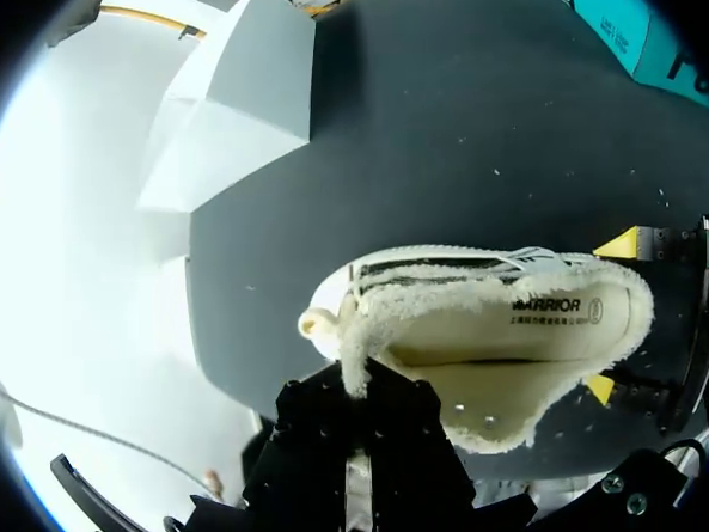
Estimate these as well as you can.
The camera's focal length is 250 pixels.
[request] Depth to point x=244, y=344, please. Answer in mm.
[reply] Approx. 351 millimeters
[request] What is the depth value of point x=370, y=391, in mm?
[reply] Approx. 84 millimeters
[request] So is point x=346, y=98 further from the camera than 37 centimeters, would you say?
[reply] Nope
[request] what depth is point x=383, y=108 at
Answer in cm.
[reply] Approx. 22.2 centimeters
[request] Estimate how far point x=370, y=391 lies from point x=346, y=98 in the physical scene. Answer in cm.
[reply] Approx. 29.1 centimeters
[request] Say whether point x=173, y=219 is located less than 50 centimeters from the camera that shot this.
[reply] Nope
